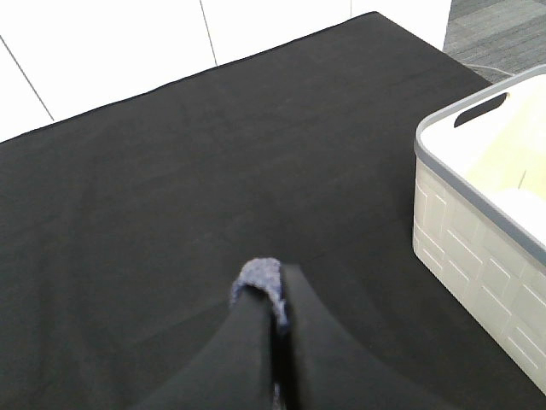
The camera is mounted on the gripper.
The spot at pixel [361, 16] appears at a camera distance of 108.1 centimetres.
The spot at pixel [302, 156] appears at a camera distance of 76.3 centimetres.
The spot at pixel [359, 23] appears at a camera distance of 105.8 centimetres.
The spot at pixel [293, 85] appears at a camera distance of 91.8 centimetres.
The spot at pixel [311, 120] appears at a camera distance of 82.9 centimetres.
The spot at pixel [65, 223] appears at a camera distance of 73.0 centimetres.
